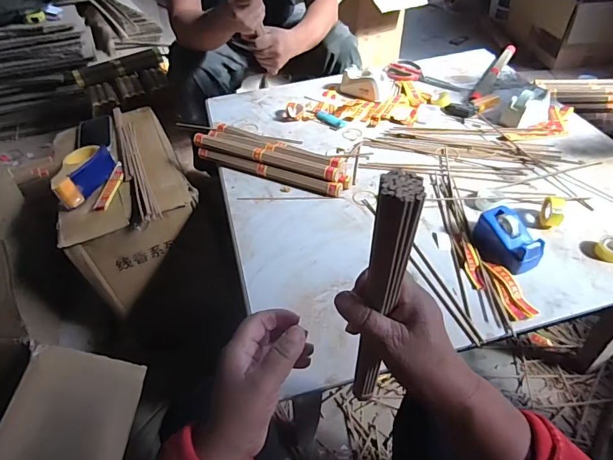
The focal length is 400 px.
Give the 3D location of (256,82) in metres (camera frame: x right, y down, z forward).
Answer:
(-0.196, -0.583, 1.596)

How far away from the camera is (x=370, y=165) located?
0.813 m

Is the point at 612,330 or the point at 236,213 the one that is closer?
the point at 236,213

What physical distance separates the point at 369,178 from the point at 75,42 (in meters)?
1.425

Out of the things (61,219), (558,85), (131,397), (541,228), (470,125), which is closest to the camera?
(131,397)

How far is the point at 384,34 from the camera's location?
68.78 inches

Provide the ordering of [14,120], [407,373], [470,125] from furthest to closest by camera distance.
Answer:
1. [14,120]
2. [470,125]
3. [407,373]

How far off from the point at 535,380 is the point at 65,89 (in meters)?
1.887

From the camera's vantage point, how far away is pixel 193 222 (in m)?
1.068

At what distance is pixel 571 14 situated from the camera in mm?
1659

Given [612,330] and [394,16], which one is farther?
[394,16]

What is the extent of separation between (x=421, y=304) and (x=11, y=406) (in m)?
0.561

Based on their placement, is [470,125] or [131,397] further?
[470,125]

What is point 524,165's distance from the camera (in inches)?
30.49

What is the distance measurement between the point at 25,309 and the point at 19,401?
48.7 cm

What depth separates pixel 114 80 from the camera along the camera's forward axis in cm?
142.4

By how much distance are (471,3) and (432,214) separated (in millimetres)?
2153

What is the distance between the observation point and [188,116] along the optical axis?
1118 millimetres

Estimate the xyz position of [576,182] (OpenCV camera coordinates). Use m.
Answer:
(0.495, -0.088, 0.744)

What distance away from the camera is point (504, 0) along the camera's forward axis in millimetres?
2108

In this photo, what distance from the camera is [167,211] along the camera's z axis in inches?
32.96

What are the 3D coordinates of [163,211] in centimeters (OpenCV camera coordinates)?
(-29.4, -3.8, 82.8)

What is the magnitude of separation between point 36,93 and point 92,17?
0.589 m
